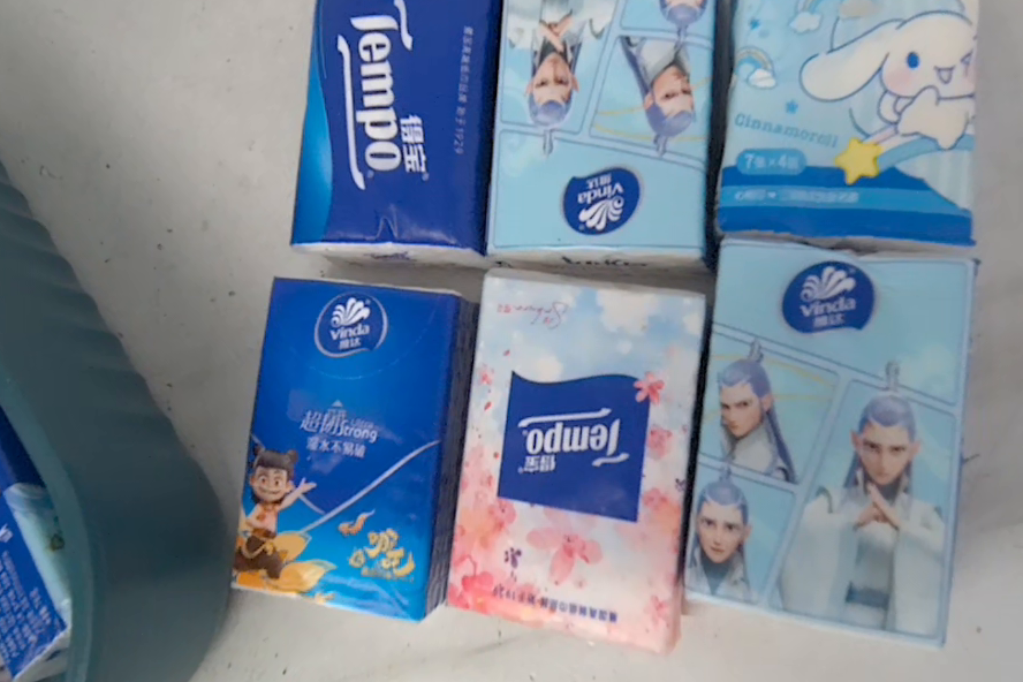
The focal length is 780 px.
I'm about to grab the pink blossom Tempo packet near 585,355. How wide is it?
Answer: About 0.051 metres.
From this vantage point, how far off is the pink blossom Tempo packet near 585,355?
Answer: About 0.175 metres.
